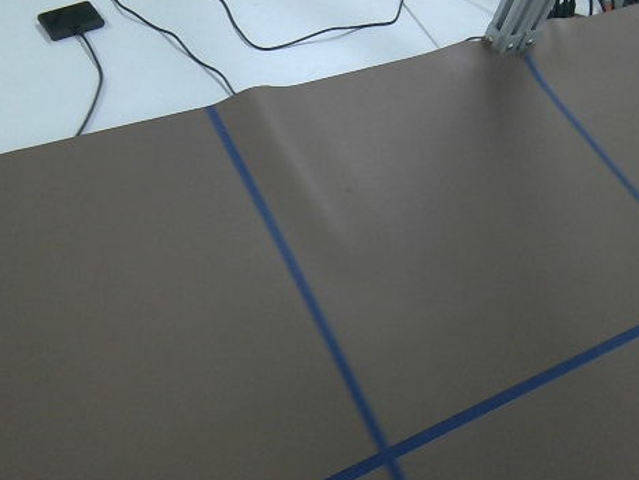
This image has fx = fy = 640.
In this image, is point (x=159, y=355) over 41 cm away from the camera? -> yes
What's the straight distance from point (x=564, y=291) over to point (x=51, y=443) in cm? -> around 47.7 cm
Which one is less deep in the scene, point (x=77, y=143) or point (x=51, y=443)? -> point (x=51, y=443)
How far from the camera would you say point (x=564, y=291) is in cm? -> around 62.1 cm
Please give distance of point (x=206, y=133) from point (x=77, y=143). Report lengths in cm. -> around 12.5 cm
i need the depth for point (x=80, y=61)
Report lengths in cm. -> around 83.8 cm
How far off is point (x=593, y=466) from point (x=159, y=355) in cm? -> around 37.4 cm
What's the camera depth reading for point (x=593, y=466) in cm? -> around 52.5 cm
